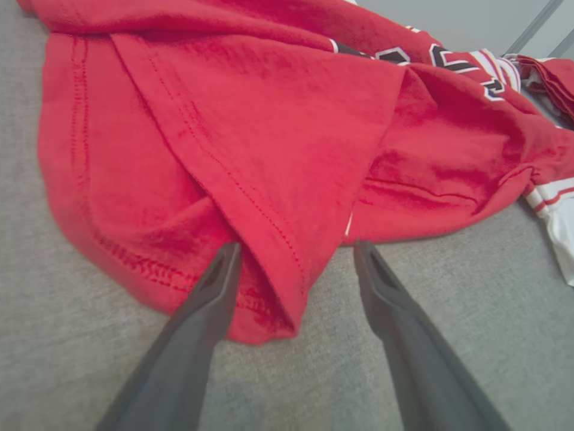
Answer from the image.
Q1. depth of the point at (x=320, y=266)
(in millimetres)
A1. 112

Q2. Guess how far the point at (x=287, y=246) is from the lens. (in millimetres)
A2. 105

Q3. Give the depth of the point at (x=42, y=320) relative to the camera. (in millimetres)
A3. 87

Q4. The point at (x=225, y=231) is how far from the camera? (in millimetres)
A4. 110

